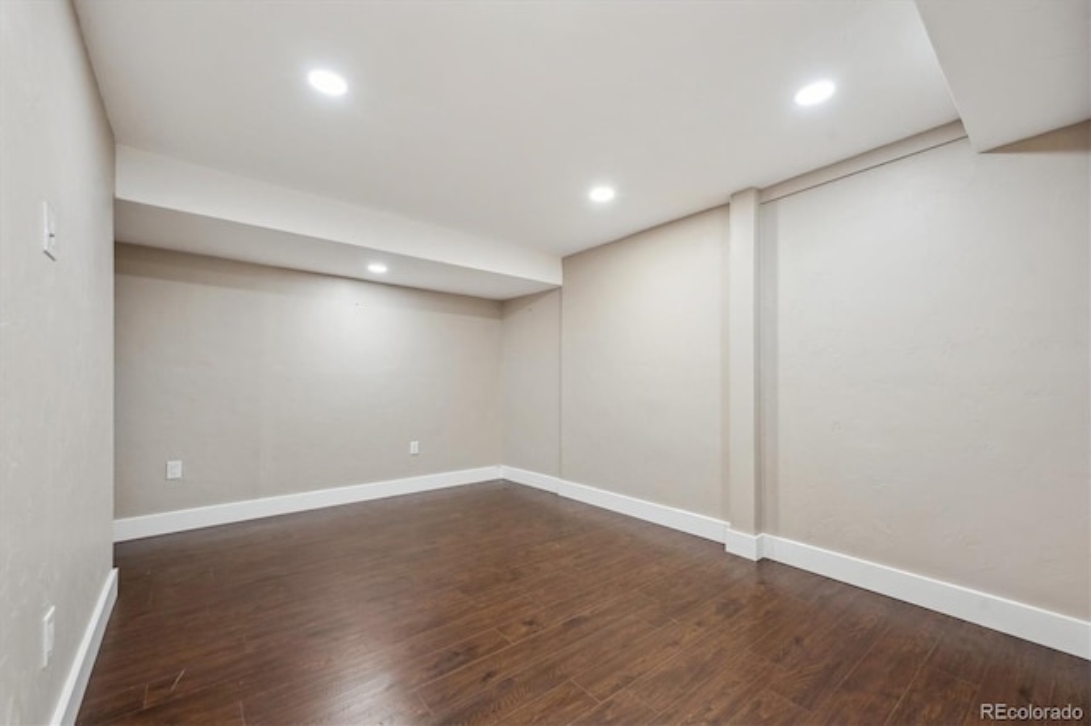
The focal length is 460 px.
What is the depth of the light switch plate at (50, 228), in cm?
134.7
